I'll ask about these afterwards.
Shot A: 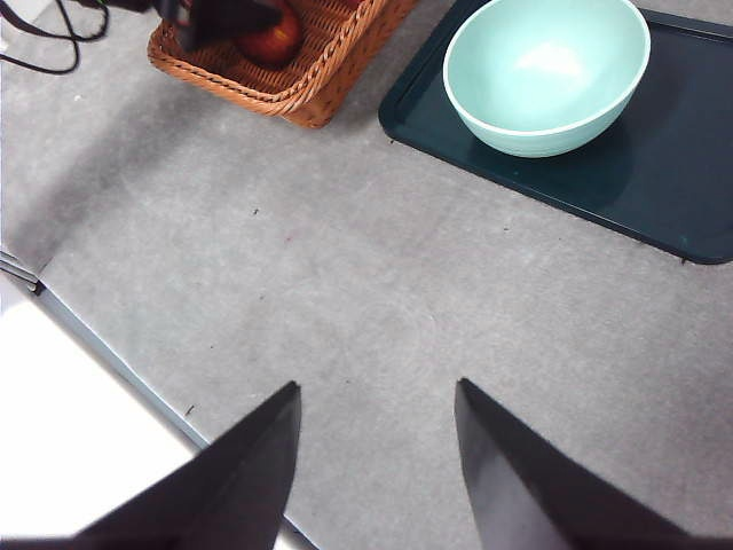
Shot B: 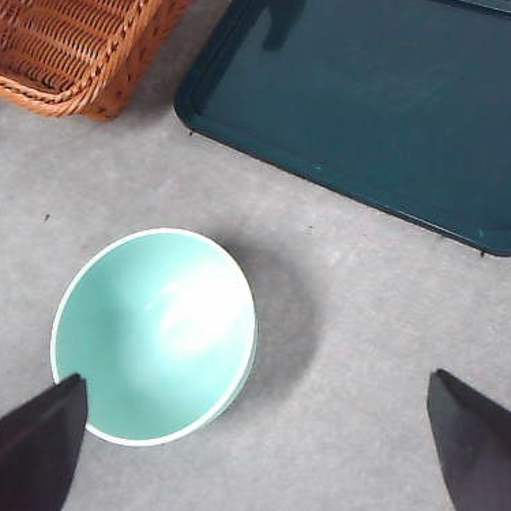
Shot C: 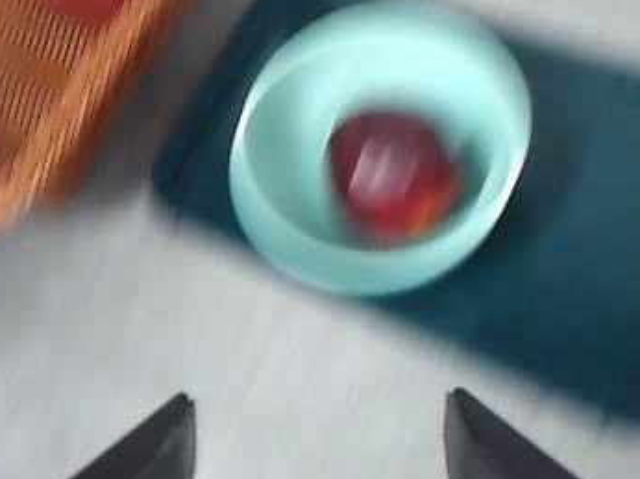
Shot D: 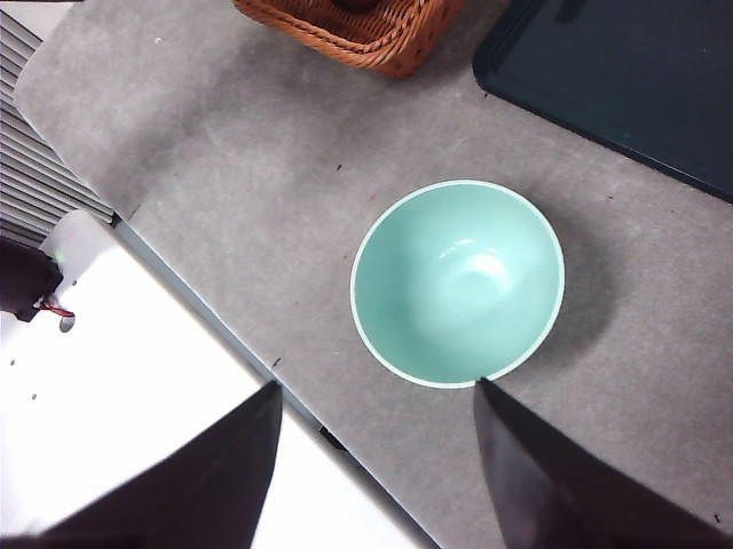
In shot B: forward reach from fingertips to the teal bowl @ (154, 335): 24.0 centimetres
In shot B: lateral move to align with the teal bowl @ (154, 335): left 6.6 centimetres
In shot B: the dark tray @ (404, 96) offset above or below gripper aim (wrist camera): up 1.7 centimetres
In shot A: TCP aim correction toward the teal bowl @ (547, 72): right 12.1 centimetres, up 7.2 centimetres
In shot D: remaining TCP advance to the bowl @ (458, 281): 20.7 centimetres
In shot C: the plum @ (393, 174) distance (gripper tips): 21.8 centimetres
